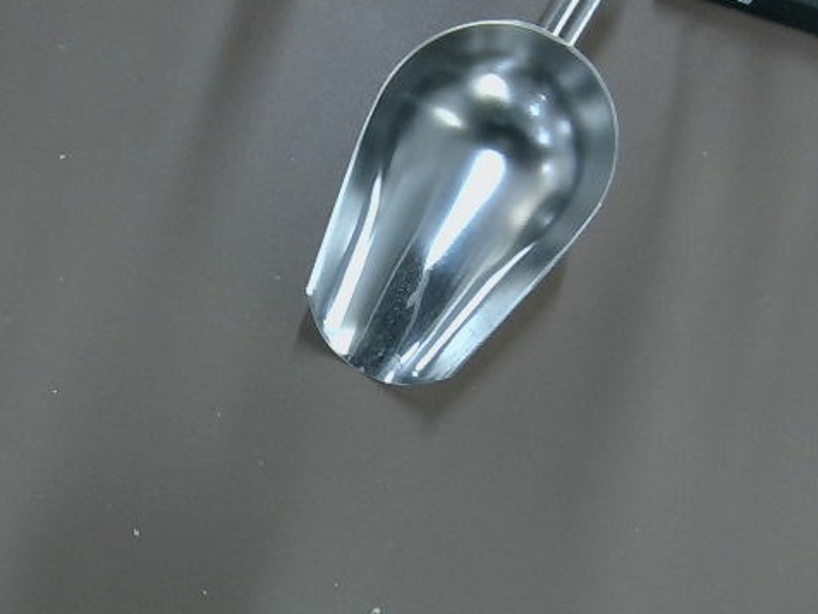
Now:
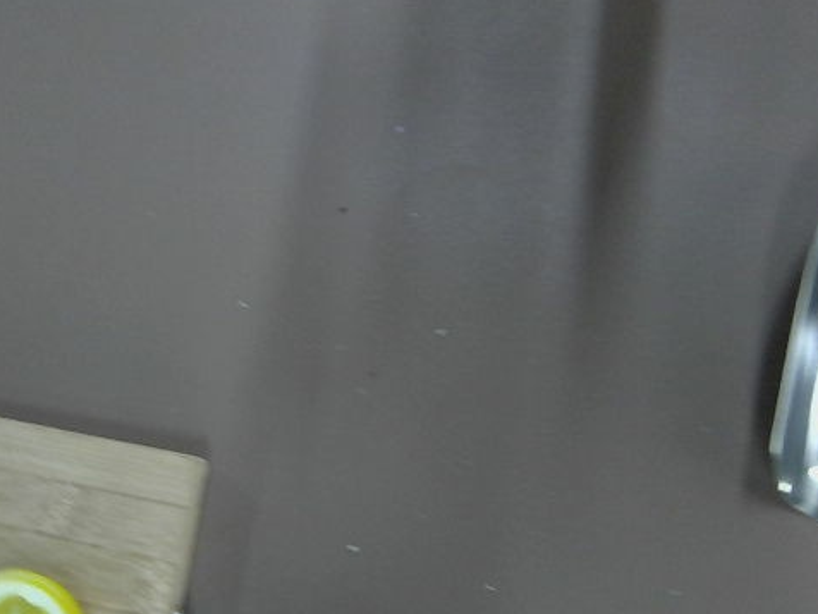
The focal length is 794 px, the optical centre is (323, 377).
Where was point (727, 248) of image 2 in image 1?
[331, 125]
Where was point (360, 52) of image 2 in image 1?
out of view
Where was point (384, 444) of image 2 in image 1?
out of view
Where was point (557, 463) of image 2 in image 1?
[142, 290]
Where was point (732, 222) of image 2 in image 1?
[340, 103]
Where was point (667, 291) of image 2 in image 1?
[271, 154]
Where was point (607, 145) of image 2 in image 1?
[248, 16]
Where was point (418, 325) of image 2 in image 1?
[42, 147]
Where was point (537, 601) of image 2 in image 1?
[96, 410]
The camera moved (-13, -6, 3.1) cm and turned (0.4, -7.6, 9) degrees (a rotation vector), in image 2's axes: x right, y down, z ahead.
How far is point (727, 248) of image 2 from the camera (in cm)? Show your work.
Match in image 1: (331, 125)
Lens distortion: small
Corrected for the turn = (331, 125) rotated by (-0.4, 7.6, -9) degrees = (397, 123)
Parallax in x = 397 - 727 = -330 px
Pixels from centre = 397 - 323 = 74 px
Depth = (focal length * move right - pixels from centre * move ahead) / parallax = (794 * (-13) - 74 * 3.1) / (-330) = (-10322 - 229.4) / (-330) = -10551.4 / (-330) = 32.0 cm
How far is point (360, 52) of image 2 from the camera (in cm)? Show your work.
Match in image 1: out of view, so can't triangulate
Depth by eye ≈ 35.4 cm
